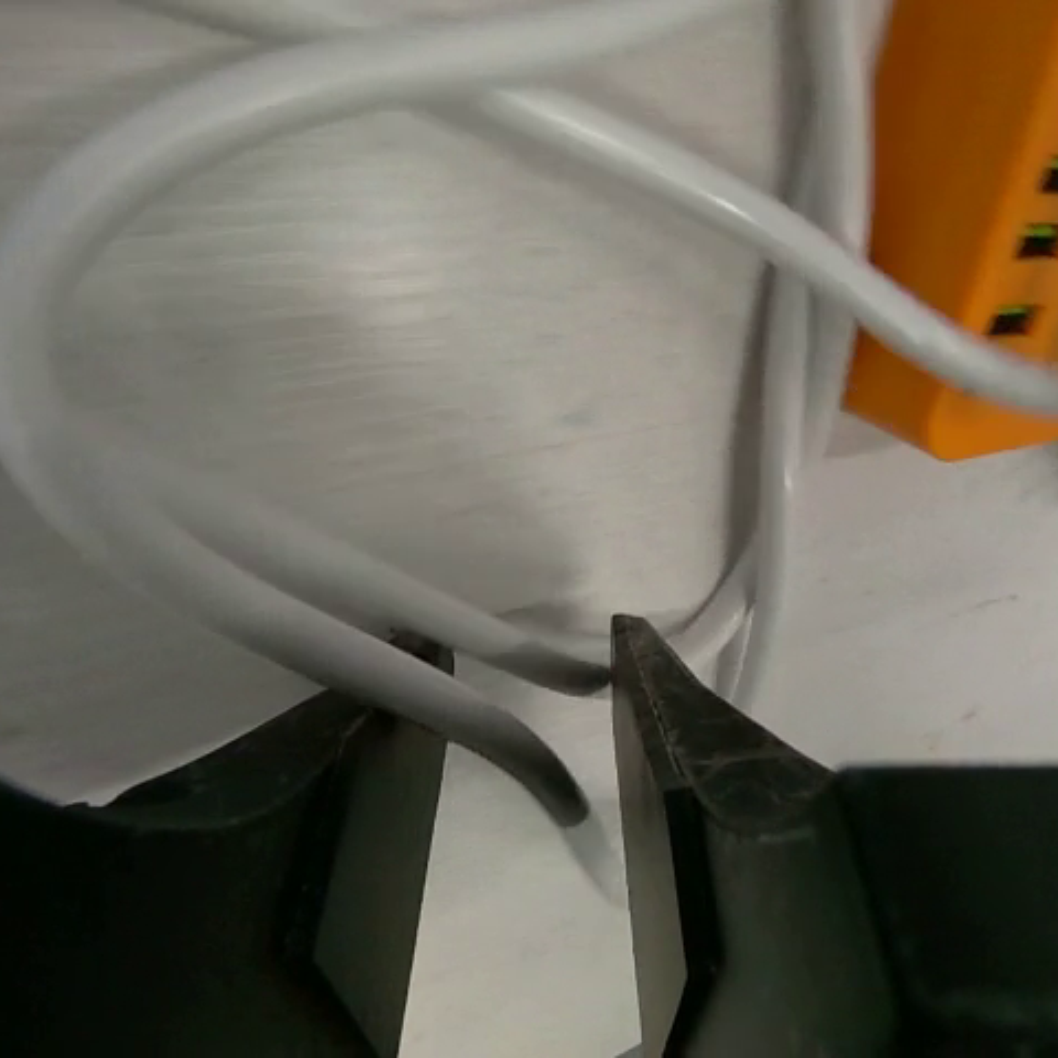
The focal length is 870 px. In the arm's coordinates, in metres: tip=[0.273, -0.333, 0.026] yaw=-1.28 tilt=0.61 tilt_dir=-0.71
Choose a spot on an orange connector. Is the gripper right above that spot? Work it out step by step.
Orange connector: pixel (1052, 131)
Where the gripper would land: (511, 616)
Gap right in the image ≈ 0.068 m
Gap up in the image ≈ 0.079 m
Image right, in the arm's axes = (cos(yaw), sin(yaw)) = (cos(-1.28), sin(-1.28)) = (0.287, -0.958)
Image up, in the arm's axes = (-sin(yaw), cos(yaw)) = (0.958, 0.287)
Move = gap right · image right + gap up · image up = 0.068 · (0.287, -0.958) + 0.079 · (0.958, 0.287) = (0.095, -0.042) m
Target = tip + move = (0.273, -0.333) + (0.095, -0.042) = (0.368, -0.375) m
Distance to move = √(0.095² + (-0.042)²) = 0.104 m
Lined up (within 0.02 m)? 0.104 ≥ 0.02, so no
